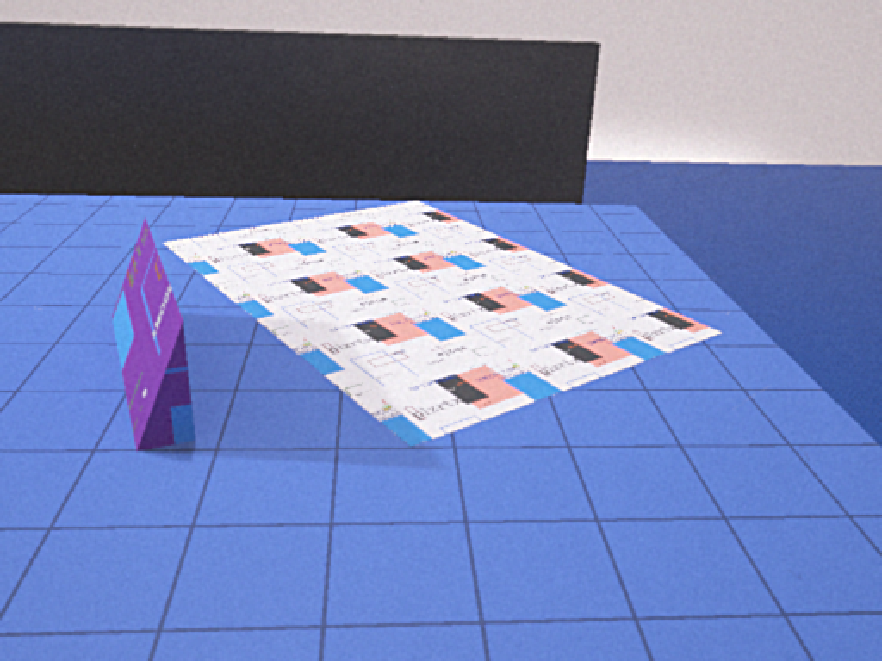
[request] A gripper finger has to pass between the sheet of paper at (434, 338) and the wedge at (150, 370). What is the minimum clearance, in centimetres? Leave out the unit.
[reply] 4
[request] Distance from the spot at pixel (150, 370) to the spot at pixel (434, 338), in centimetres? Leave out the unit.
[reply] 15
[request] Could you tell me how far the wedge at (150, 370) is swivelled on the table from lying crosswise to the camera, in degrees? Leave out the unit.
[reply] 66
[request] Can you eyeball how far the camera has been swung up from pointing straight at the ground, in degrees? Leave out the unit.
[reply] 65
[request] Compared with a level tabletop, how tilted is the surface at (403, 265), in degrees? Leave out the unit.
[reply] 0
